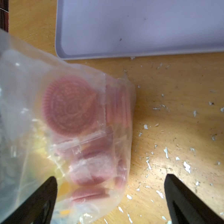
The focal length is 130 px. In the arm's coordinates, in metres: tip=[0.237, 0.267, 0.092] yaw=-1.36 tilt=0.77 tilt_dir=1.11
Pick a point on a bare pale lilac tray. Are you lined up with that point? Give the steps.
Bare pale lilac tray: pixel (159, 52)
Going straight down, the gripper lands at: (149, 152)
Offset right in the image ≈ 0.013 m
Offset up in the image ≈ 0.117 m
Image right, in the arm's axes = (cos(yaw), sin(yaw)) = (cos(-1.36), sin(-1.36)) = (0.209, -0.978)
Image up, in the arm's axes = (-sin(yaw), cos(yaw)) = (0.978, 0.209)
Move = offset right · image right + offset up · image up = 0.013 · (0.209, -0.978) + 0.117 · (0.978, 0.209) = (0.117, 0.012) m
Target = tip + move = (0.237, 0.267) + (0.117, 0.012) = (0.354, 0.279) m
Length of the move = √(0.117² + 0.012²) = 0.118 m
Lined up (within 0.02 m)? 0.118 ≥ 0.02, so no
